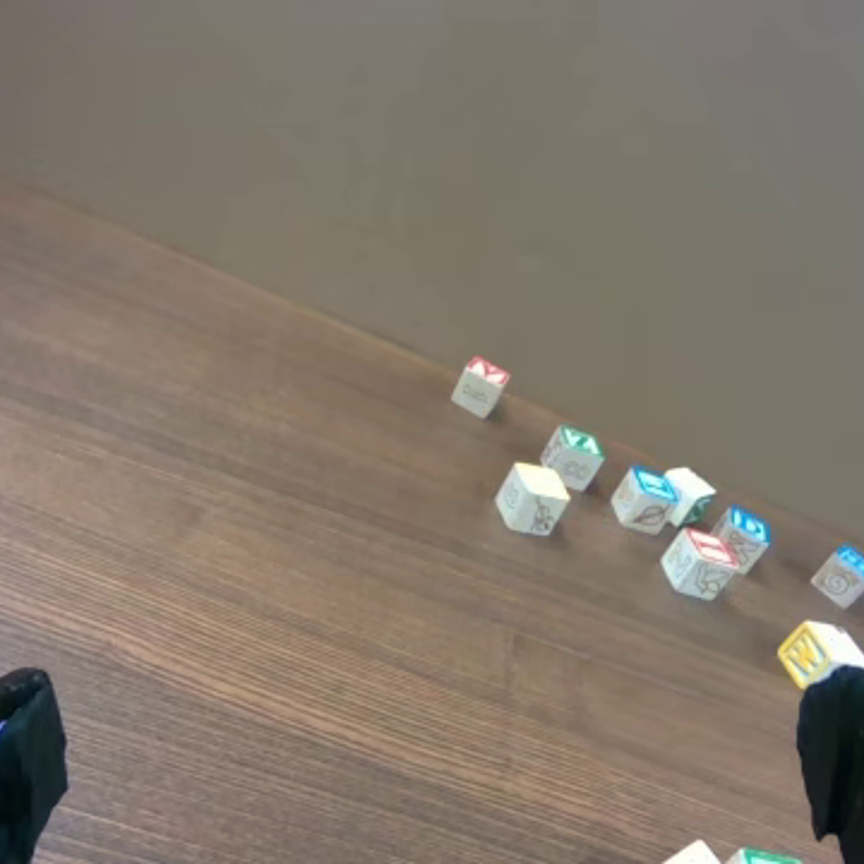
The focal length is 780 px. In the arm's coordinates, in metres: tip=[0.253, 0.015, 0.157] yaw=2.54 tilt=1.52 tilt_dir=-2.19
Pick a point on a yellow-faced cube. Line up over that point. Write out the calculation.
Yellow-faced cube: pixel (819, 649)
Spot straight below the gripper: below the picture
Offset right in the picture: about 0.297 m
Offset up in the picture: about 0.262 m
Picture right, in the arm's axes = (cos(yaw), sin(yaw)) = (cos(2.54), sin(2.54)) = (-0.824, 0.566)
Picture up, in the arm's axes = (-sin(yaw), cos(yaw)) = (-0.566, -0.824)
Move = offset right * picture right + offset up * picture up = 0.297 * (-0.824, 0.566) + 0.262 * (-0.566, -0.824) = (-0.393, -0.048) m
Goal = tip + move = (0.253, 0.015) + (-0.393, -0.048) = (-0.140, -0.033) m
Distance to move = sqrt((-0.393)^2 + (-0.048)^2) = 0.396 m
Already lined up (within 0.02 m)? 0.396 >= 0.02, so no
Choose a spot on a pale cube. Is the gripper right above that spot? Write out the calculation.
Pale cube: pixel (531, 495)
Spot straight below the gripper: below the picture
Offset right in the picture: about 0.118 m
Offset up in the picture: about 0.316 m
Picture right, in the arm's axes = (cos(yaw), sin(yaw)) = (cos(2.54), sin(2.54)) = (-0.824, 0.566)
Picture up, in the arm's axes = (-sin(yaw), cos(yaw)) = (-0.566, -0.824)
Move = offset right * picture right + offset up * picture up = 0.118 * (-0.824, 0.566) + 0.316 * (-0.566, -0.824) = (-0.276, -0.194) m
Goal = tip + move = (0.253, 0.015) + (-0.276, -0.194) = (-0.023, -0.179) m
Distance to move = sqrt((-0.276)^2 + (-0.194)^2) = 0.337 m
Lined up (within 0.02 m)? 0.337 >= 0.02, so no
